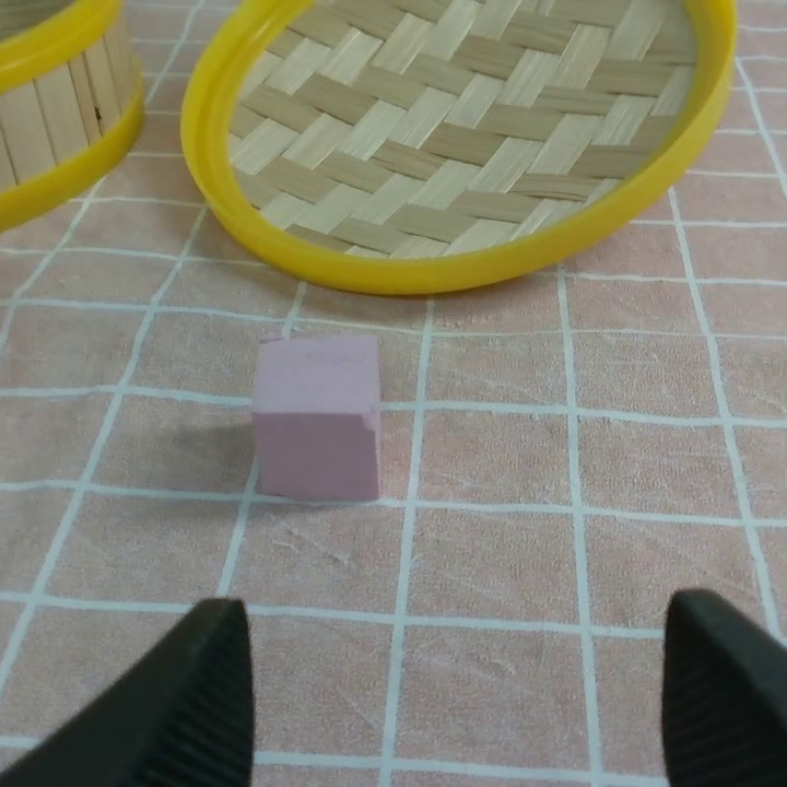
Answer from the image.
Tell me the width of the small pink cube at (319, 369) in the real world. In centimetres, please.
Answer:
3.4cm
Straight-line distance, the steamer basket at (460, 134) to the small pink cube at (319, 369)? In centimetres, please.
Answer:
17.5cm
